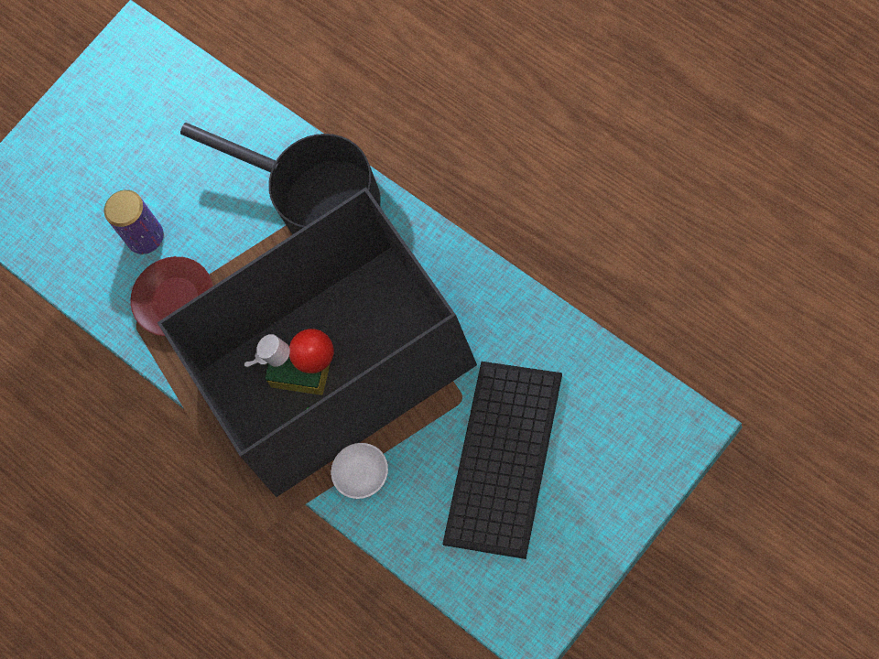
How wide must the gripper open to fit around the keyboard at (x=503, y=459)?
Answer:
0.13 meters wide.
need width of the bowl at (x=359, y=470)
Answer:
Something like 0.09 meters.
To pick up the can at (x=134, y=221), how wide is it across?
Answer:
0.06 meters, roughly.
